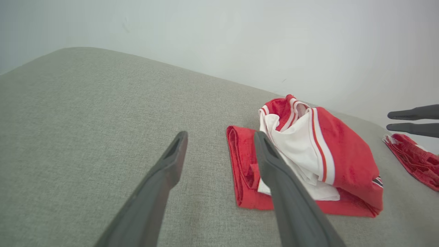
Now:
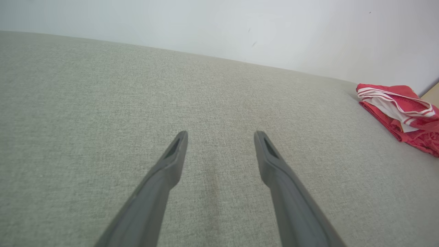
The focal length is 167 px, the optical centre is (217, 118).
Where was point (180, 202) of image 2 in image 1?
[231, 168]
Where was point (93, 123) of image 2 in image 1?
[181, 116]
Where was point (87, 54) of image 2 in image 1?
[171, 74]
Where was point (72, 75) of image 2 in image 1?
[165, 86]
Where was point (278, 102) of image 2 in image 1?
hidden
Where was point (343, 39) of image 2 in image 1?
[369, 83]
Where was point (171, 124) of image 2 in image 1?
[225, 125]
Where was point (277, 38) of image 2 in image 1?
[306, 77]
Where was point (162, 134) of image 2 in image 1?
[220, 130]
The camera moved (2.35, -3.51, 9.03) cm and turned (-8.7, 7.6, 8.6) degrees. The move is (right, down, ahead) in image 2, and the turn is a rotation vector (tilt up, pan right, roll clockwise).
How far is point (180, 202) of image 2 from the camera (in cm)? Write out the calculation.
Same point in image 1: (231, 168)
Lens distortion: small
Corrected for the turn = (231, 168) rotated by (8.7, -7.6, -8.6) degrees = (214, 140)
Disparity in y = 140 - 202 = -62 px
Pixels from centre = 140 - 118 = 22 px
Depth = (focal length * move down - pixels from centre * move ahead) / disparity = (167 * (-3.51) - 22 * 9.03) / (-62) = (-586.17 - 198.66) / (-62) = -784.83 / (-62) = 12.7 cm
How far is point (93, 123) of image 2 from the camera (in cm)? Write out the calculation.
Same point in image 1: (181, 116)
Lens distortion: small
Corrected for the turn = (181, 116) rotated by (8.7, -7.6, -8.6) degrees = (155, 97)
Disparity in x = 155 - 93 = 62 px
Pixels from centre = 155 - 217 = -62 px
Depth = (focal length * move right - pixels from centre * move ahead) / disparity = (167 * 2.35 - (-62) * 9.03) / 62 = (392.45 - (-559.86)) / 62 = 952.31 / 62 = 15.4 cm
